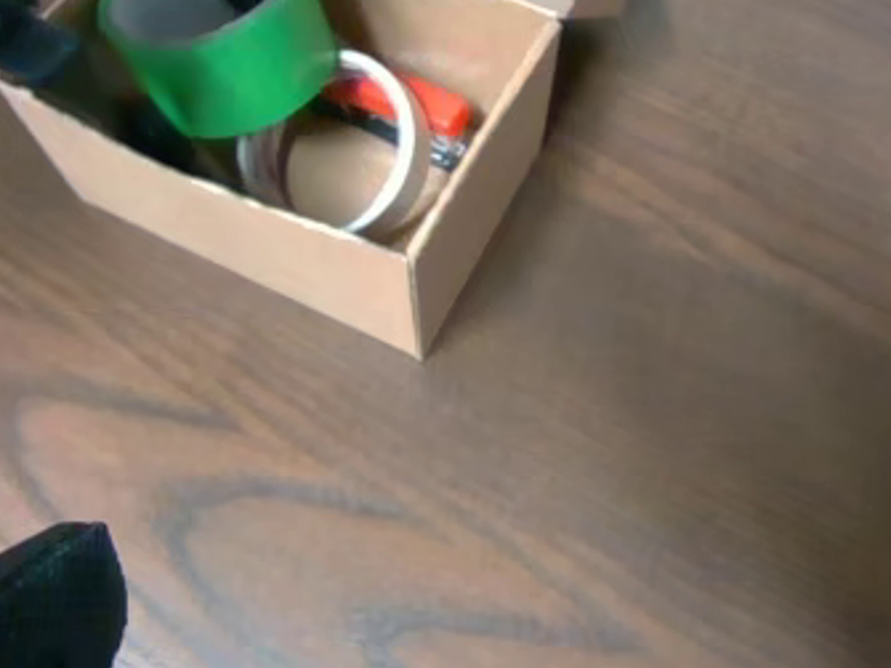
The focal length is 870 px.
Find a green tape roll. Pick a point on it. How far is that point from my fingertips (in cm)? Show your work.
Where the fingertips would meet: pixel (522, 587), depth: about 9.5 cm
Green tape roll: pixel (227, 70), depth: about 33.8 cm
Forward = object depth - fingertip depth = 33.8 - 9.5 = 24.3 cm
Right of the fingertips: about -11.6 cm
Down from the fingertips: about -11.3 cm
Total distance = sqrt(forward^2 + right^2 + down^2) = sqrt(24.3^2 + (-11.6)^2 + (-11.3)^2) = 29.2 cm
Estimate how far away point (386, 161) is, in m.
0.445
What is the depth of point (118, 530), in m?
0.356
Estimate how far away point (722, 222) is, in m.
0.446
